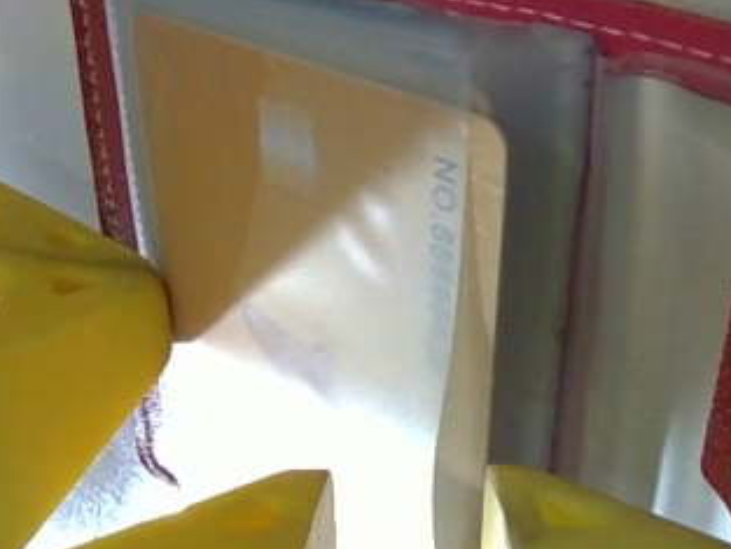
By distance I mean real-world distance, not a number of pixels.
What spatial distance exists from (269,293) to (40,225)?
0.122 ft

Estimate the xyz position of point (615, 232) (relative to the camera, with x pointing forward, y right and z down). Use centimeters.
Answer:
(8.6, 2.4, -0.4)

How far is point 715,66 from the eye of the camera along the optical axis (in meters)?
0.073

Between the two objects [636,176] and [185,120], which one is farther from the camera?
[185,120]

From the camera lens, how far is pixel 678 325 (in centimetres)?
8.6

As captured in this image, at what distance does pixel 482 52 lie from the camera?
8.1cm

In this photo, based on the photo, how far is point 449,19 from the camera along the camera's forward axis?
0.088 meters

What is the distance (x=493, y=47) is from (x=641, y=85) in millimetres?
13

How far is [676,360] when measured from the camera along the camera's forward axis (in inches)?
3.46

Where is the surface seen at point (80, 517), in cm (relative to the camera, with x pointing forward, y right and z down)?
(22.9, -6.8, 5.8)

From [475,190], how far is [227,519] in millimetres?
37

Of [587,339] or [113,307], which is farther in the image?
[113,307]

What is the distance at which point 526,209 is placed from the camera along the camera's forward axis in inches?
3.39

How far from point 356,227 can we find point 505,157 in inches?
0.88

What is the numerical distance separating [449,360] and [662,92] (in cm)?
3.6

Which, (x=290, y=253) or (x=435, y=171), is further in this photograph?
(x=290, y=253)

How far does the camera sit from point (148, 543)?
0.252ft

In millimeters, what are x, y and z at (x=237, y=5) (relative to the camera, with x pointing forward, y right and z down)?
(101, -14, -30)

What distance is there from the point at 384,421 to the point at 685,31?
0.187 feet

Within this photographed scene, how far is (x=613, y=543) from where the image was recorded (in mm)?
75

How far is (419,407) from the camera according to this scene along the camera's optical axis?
0.342 feet
